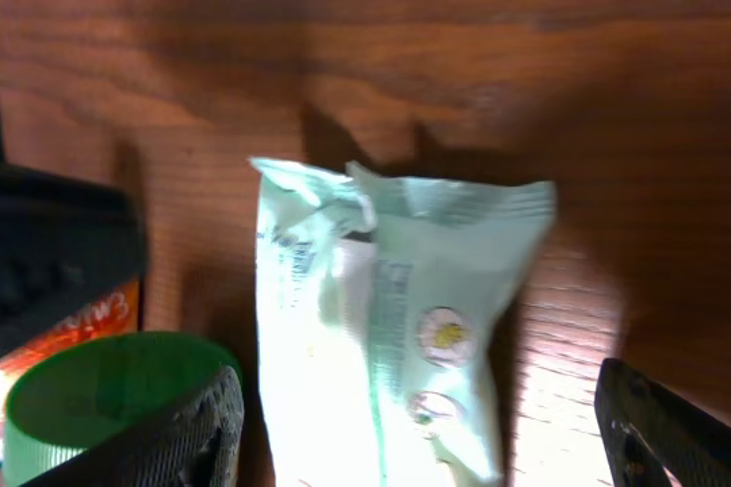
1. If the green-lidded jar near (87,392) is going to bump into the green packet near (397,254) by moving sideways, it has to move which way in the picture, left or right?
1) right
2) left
1
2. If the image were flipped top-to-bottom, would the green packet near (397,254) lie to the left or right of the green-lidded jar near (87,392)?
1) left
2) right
2
